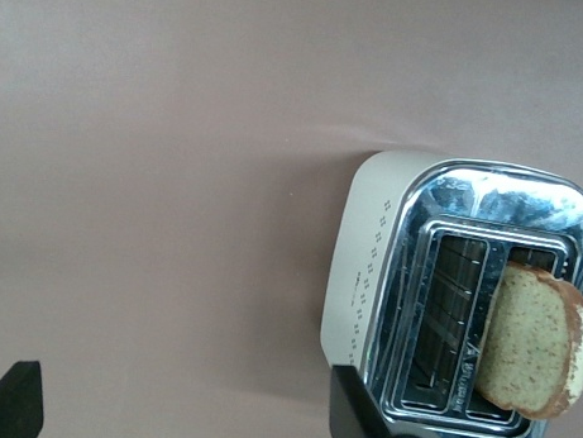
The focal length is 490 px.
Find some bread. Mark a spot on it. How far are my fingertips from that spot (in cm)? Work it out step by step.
Where the fingertips would meet: at (191, 375), depth ~ 16.4 cm
Bread: at (536, 337), depth ~ 34.4 cm
Ahead = object depth - fingertip depth = 34.4 - 16.4 = 18.0 cm
Right of the fingertips ~ 23.3 cm
Down from the fingertips ~ 4.0 cm
Straight-line distance = sqrt(ahead**2 + right**2 + down**2) = sqrt(18.0**2 + 23.3**2 + 4.0**2) = 29.7 cm
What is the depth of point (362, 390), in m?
0.130
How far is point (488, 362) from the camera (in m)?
0.382
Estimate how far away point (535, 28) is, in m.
0.509
